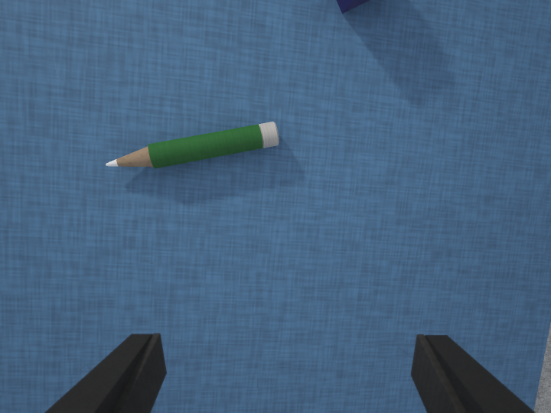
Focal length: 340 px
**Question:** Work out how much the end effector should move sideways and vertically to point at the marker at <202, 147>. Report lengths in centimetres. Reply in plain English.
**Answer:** Move the gripper 6.1 centimeters left and 3.9 centimeters up.

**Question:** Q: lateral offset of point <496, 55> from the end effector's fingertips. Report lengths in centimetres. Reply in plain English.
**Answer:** It comes to 18.0 centimeters right.

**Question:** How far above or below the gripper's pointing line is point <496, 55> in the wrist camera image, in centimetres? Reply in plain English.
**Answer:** You need 10.5 centimeters up.

